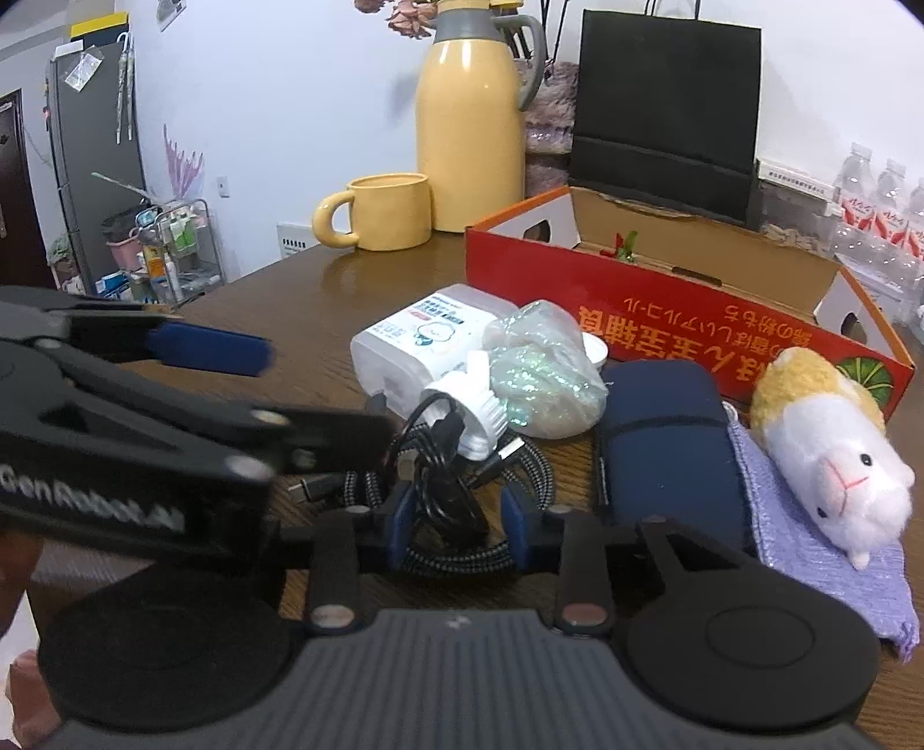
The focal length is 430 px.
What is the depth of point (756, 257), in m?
0.358
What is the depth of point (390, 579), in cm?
15.8
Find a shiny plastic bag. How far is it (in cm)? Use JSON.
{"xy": [547, 383], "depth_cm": 18.8}
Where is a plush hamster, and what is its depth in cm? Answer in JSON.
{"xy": [816, 420], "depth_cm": 13.5}
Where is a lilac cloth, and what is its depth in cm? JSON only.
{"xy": [794, 548], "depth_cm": 11.2}
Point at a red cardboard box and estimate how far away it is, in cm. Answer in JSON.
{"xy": [716, 295], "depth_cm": 21.3}
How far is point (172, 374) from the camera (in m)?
0.278
